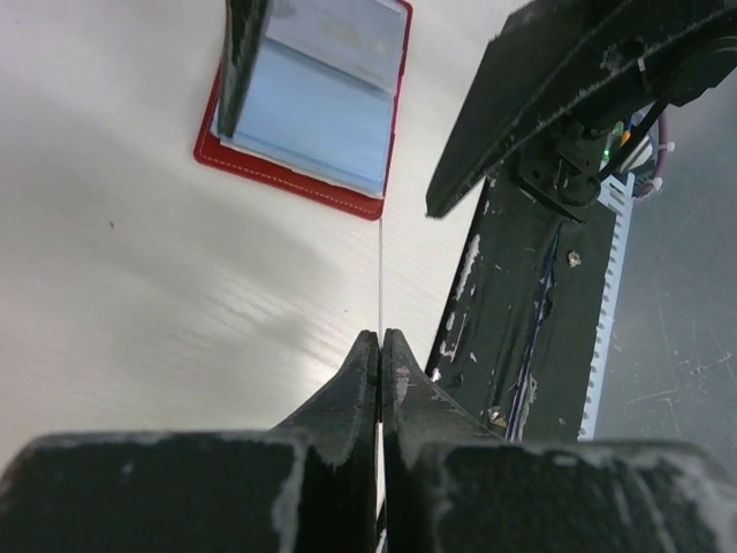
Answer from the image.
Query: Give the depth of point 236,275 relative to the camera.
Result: ~243 mm
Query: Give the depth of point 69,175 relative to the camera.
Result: ~221 mm
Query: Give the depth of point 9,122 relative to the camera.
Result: ~216 mm
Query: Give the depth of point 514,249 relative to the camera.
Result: ~324 mm
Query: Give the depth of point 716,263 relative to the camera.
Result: ~424 mm
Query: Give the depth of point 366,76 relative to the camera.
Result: ~293 mm
